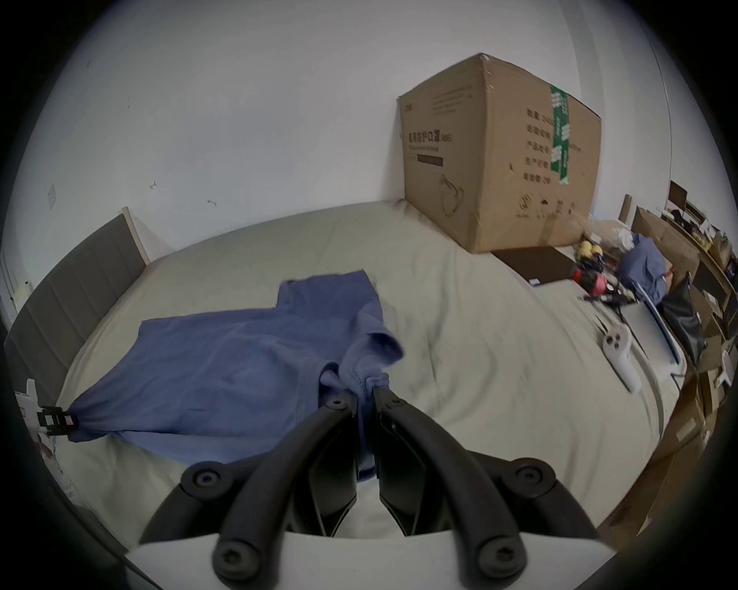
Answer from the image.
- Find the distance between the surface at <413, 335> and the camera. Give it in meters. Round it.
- 0.33 m
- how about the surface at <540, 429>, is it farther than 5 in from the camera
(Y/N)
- Y
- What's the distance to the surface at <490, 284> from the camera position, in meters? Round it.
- 0.41 m
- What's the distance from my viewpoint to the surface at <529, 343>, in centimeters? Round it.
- 28 cm
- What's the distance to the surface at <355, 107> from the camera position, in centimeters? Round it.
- 70 cm
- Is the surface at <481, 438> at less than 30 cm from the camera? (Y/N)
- Y
